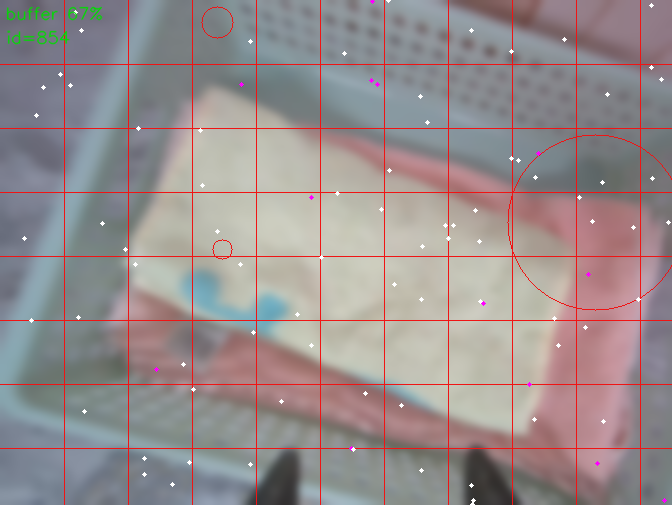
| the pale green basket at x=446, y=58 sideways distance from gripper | Right by 44 millimeters. |
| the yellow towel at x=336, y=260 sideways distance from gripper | Left by 27 millimeters. |
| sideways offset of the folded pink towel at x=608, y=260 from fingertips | Right by 138 millimeters. |
